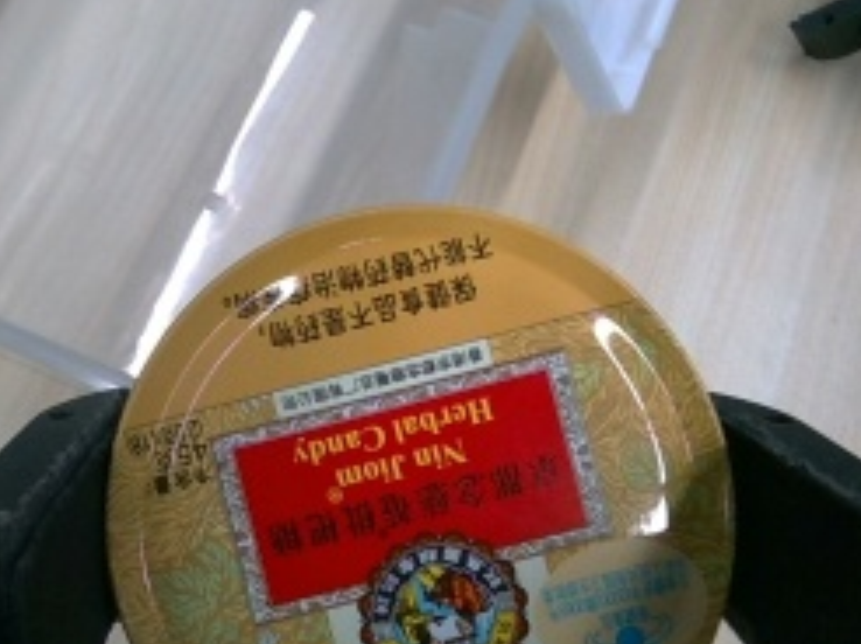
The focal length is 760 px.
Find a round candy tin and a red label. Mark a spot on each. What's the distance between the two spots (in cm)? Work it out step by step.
Round candy tin: pixel (418, 505), depth ≈ 8.0 cm
Red label: pixel (446, 467), depth ≈ 8.0 cm
Difference in the image plane ≈ 0.5 cm
Depth difference = 8.0 − 8.0 = 0.0 cm
Straight-line distance = √(difference in the image plane² + depth difference²) = √(0.5² + 0.0²) = 0.5 cm
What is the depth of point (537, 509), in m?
0.080
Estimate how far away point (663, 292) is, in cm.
25.2
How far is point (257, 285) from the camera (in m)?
0.082
